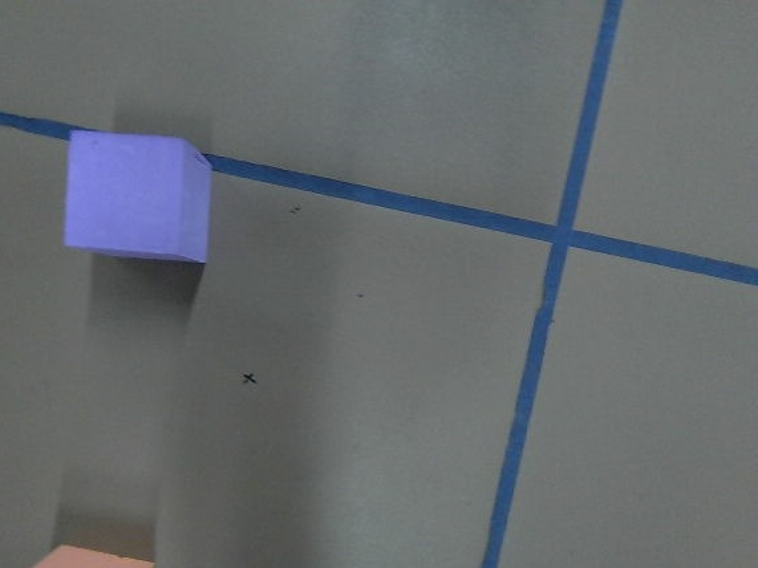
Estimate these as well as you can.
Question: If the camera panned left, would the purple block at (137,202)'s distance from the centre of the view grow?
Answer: no

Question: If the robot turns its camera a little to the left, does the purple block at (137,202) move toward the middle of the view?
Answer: yes

